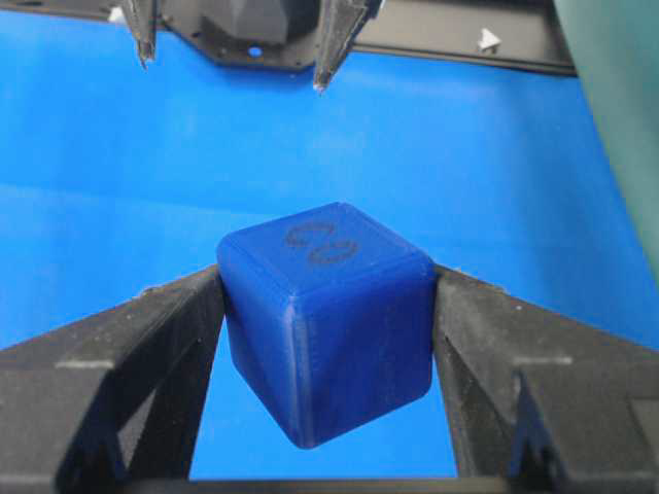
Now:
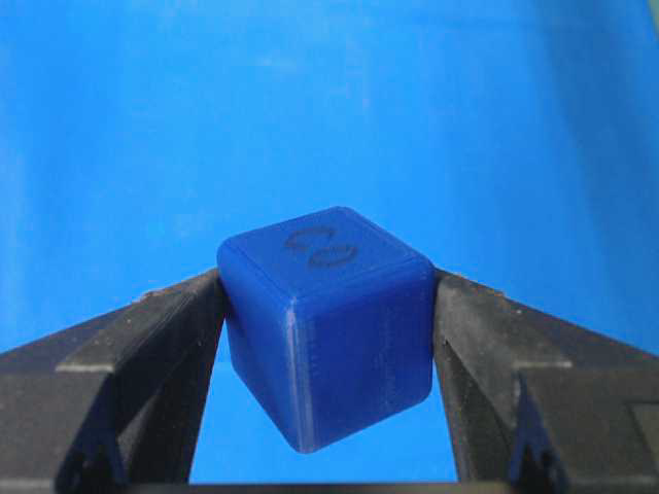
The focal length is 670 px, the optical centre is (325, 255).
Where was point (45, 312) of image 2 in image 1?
out of view
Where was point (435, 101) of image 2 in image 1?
hidden
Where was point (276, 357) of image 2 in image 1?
moved
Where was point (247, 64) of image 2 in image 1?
hidden
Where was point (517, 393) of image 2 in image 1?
on the gripper
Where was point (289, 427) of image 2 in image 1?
moved
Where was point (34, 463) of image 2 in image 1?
on the gripper
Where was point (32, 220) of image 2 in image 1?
hidden
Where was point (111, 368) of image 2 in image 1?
on the gripper
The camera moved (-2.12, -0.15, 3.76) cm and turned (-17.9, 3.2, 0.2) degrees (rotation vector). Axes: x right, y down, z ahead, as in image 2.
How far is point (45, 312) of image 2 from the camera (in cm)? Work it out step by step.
Match in image 1: out of view, so can't triangulate
Estimated depth ≈ 38.4 cm
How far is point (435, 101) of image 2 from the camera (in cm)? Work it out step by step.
Match in image 1: hidden, so can't triangulate
Estimated depth ≈ 49.1 cm
